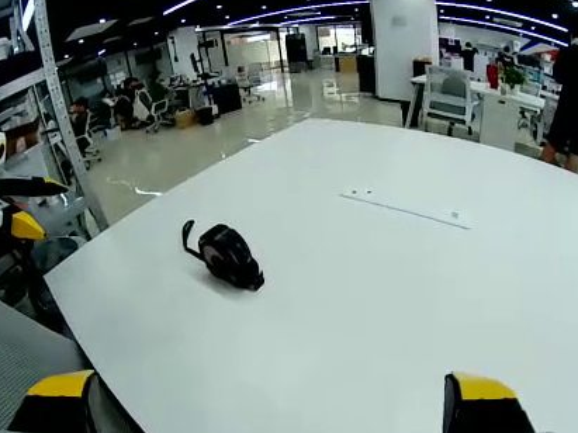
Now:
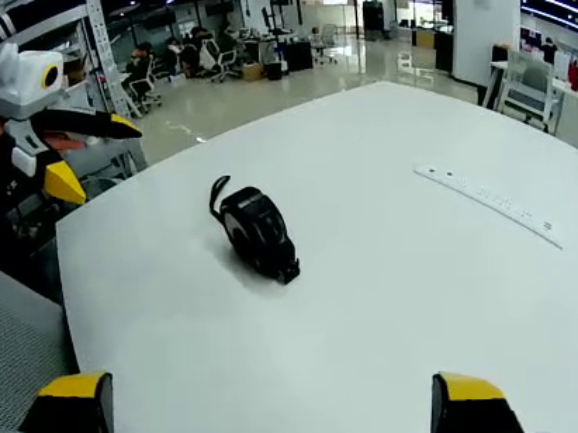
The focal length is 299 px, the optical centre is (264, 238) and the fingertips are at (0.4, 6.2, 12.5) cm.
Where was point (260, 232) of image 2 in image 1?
[234, 255]
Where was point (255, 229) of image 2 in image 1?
[229, 254]
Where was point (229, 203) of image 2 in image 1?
[207, 238]
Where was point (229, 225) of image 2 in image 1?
[208, 254]
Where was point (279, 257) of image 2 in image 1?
[248, 272]
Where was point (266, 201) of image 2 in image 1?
[233, 233]
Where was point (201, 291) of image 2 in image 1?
[192, 307]
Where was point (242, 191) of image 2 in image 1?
[214, 228]
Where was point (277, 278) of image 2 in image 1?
[248, 287]
